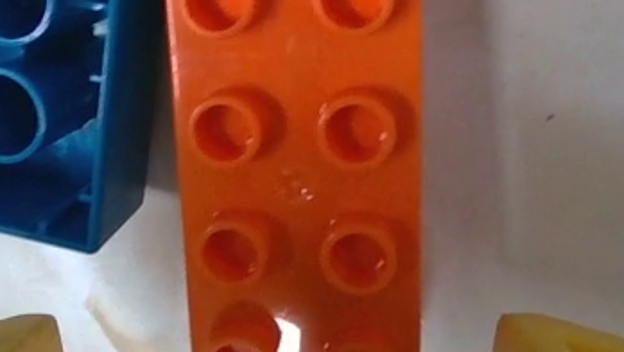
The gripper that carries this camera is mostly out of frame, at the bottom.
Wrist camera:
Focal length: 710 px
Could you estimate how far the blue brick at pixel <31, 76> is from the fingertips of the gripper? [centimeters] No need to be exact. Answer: Measured from the fingertips, the blue brick at pixel <31, 76> is 5 centimeters away.
